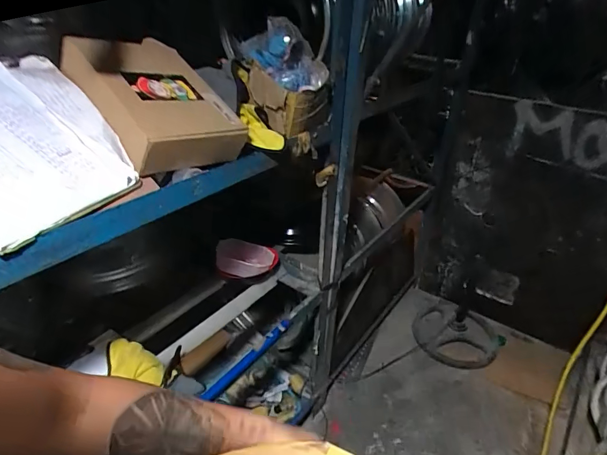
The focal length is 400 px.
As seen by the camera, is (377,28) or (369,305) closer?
(377,28)

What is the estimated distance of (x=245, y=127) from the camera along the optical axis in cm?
75.3

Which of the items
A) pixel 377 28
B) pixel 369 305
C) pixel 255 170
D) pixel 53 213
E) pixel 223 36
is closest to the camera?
pixel 53 213

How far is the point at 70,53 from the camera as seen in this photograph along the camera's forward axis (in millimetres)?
680

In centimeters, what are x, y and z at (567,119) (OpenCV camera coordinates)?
(105.3, -43.1, 159.7)

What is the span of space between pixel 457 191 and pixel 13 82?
183.5 centimetres

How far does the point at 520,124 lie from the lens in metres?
1.700

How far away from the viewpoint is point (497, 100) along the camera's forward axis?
1.748m

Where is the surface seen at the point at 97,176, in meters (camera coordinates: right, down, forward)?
(-0.312, -0.077, 0.605)

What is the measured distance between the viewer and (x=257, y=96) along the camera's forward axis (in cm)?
96.6

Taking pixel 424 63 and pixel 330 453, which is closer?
pixel 330 453

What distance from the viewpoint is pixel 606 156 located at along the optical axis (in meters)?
1.588

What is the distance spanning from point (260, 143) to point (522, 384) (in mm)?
1784

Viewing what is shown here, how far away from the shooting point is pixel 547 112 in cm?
162.6

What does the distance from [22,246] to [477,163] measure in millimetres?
1836

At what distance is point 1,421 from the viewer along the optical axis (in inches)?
12.30

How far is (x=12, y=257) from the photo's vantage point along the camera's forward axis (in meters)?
0.482

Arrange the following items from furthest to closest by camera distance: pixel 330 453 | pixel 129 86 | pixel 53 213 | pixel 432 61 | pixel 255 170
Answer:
pixel 432 61 → pixel 255 170 → pixel 129 86 → pixel 53 213 → pixel 330 453

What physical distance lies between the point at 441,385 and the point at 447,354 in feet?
0.697

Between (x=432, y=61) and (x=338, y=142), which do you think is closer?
(x=338, y=142)

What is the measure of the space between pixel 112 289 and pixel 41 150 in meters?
0.841

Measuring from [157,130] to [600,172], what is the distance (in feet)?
5.797

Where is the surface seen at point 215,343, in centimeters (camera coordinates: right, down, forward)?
(-40.5, 53.1, 183.1)
